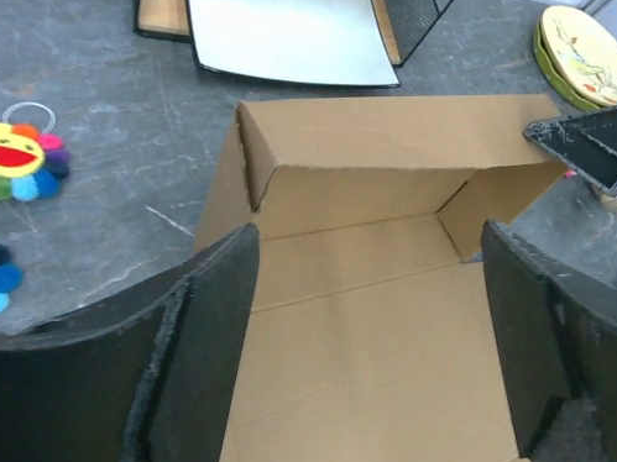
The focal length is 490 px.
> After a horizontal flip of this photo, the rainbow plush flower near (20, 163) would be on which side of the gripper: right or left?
right
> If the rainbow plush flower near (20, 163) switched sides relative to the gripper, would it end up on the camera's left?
no
